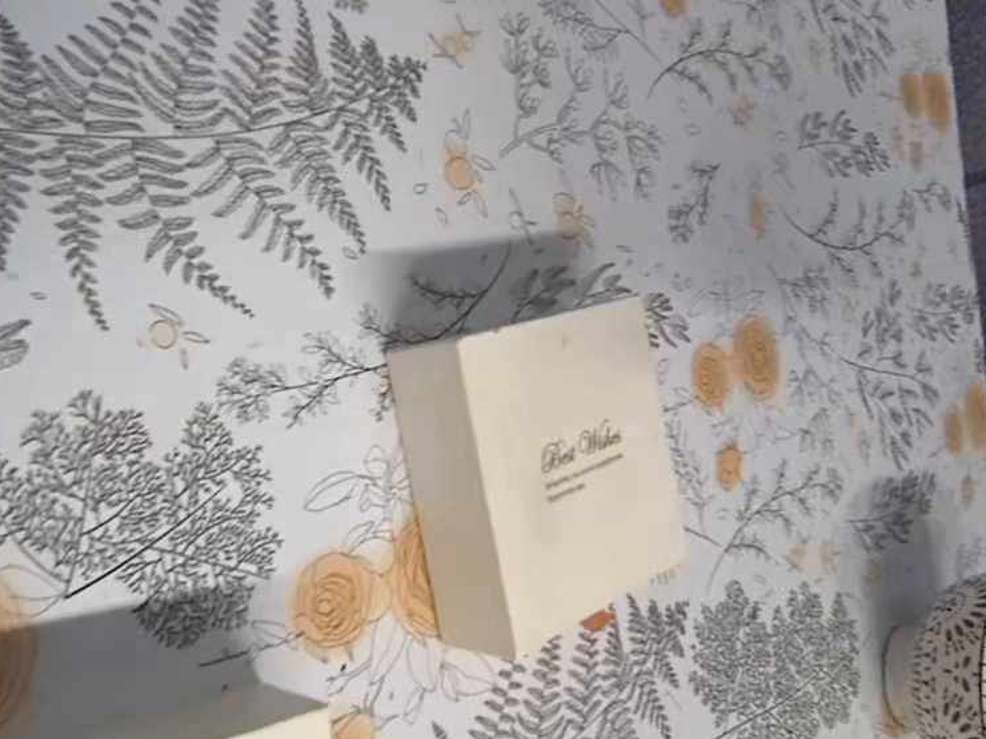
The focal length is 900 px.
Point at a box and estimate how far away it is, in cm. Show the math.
Location: (538, 458)
Opposite edges: (511, 325), (573, 624)
Apparent span = sqrt((573 - 511)^2 + (624 - 325)^2) = 305 px
Actual span ≈ 9.0 cm
Distance = focal length * actual span / apparent span = 900 * 9.0 / 305 = 26.6 cm
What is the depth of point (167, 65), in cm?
25.3
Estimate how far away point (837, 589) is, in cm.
45.4
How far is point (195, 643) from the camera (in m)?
0.242
